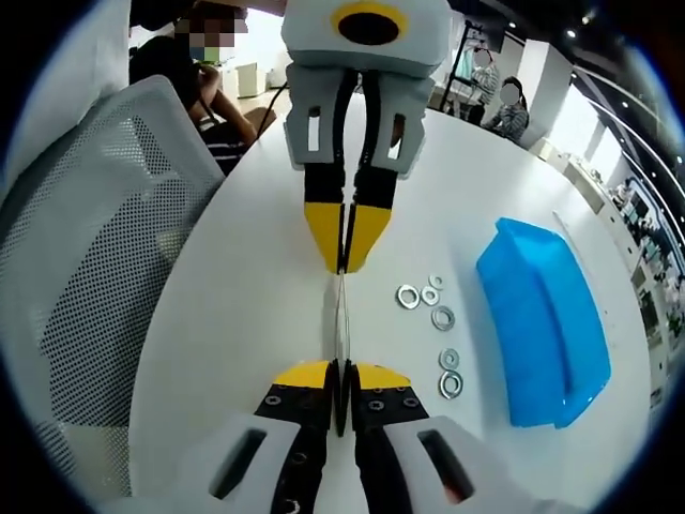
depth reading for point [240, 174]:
0.228 metres.
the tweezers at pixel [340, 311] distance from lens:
0.146 metres.
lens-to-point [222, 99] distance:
0.535 metres.
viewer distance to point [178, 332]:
0.118 metres.
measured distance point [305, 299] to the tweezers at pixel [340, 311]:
0.025 metres.
